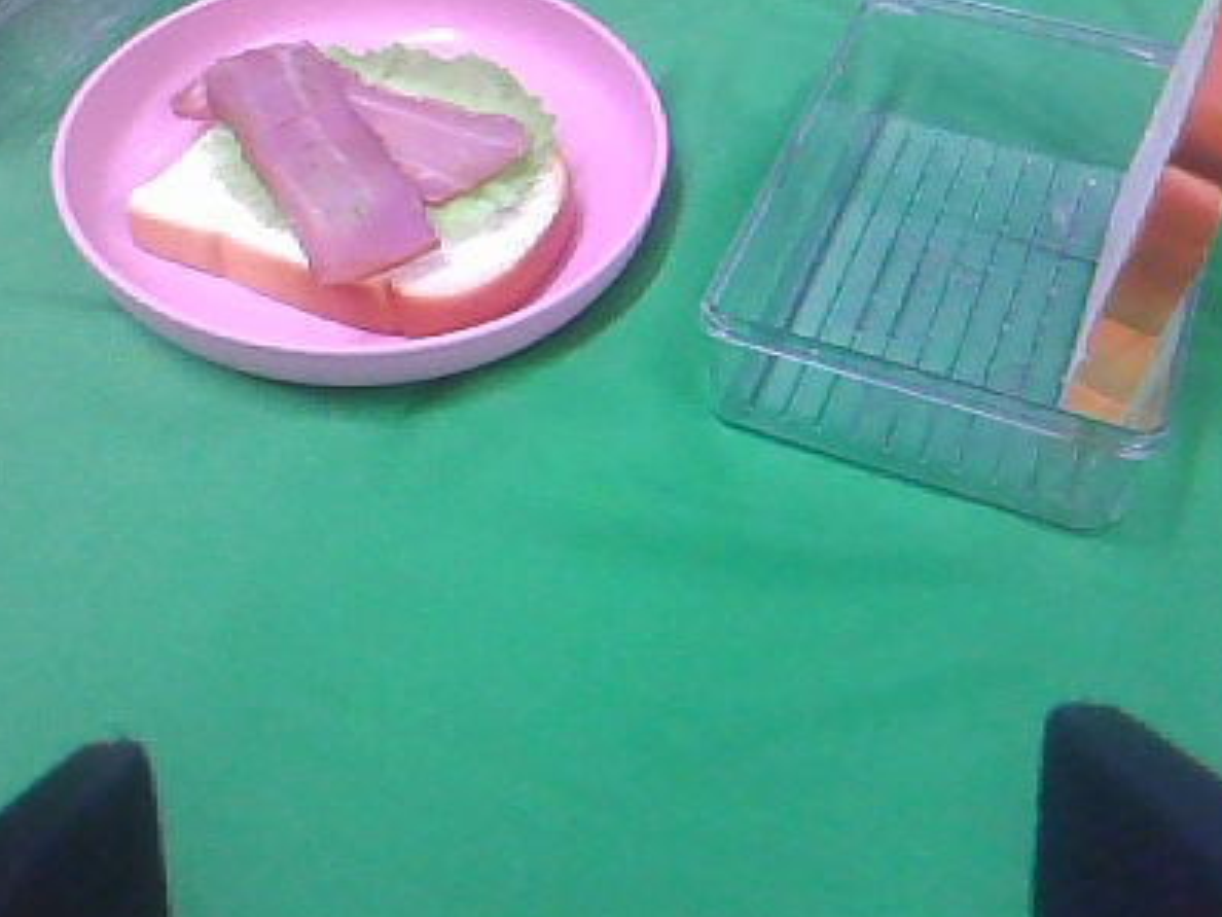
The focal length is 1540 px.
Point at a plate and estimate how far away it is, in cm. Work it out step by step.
Position in the image: (121, 137)
Edges: (54, 174), (665, 174)
Size in pixels = 665 - 54 = 611 px
True size ~ 20.2 cm
Distance = focal length * true size / size in pixels = 1540 * 20.2 / 611 = 50.9 cm
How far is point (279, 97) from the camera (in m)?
0.52
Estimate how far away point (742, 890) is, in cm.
37.6
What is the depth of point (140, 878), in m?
0.11
